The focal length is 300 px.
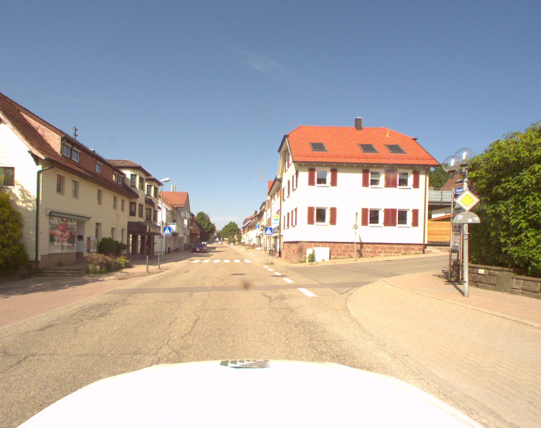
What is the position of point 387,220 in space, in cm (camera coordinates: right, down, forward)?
(846, 60, 2339)

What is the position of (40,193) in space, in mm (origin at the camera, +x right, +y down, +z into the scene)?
(-12286, -1122, 15095)

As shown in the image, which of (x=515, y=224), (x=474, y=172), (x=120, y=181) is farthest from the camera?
(x=120, y=181)

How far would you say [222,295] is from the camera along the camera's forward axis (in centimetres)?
878

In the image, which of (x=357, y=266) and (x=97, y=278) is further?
(x=357, y=266)

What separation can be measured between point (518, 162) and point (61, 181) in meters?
23.6

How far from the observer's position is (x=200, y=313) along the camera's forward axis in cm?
640

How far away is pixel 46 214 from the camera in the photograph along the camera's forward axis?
608 inches

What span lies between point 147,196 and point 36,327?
30.6 meters

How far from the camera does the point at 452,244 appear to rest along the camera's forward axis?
36.9 feet

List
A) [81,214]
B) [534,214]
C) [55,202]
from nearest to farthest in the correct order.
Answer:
[534,214] < [55,202] < [81,214]

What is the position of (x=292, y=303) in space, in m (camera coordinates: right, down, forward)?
(0.53, 2.23, 7.48)

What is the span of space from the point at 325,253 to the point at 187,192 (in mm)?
36547

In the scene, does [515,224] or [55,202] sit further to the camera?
[55,202]

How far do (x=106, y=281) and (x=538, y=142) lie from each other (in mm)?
15465

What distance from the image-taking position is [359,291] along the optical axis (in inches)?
359

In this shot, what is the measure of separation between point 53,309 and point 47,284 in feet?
24.7

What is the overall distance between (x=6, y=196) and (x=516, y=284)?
2116 centimetres

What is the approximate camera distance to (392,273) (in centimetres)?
1388

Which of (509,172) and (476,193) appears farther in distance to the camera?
(476,193)

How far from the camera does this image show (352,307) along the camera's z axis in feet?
22.6

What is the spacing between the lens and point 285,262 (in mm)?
24114

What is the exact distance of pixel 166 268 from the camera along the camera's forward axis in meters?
18.7
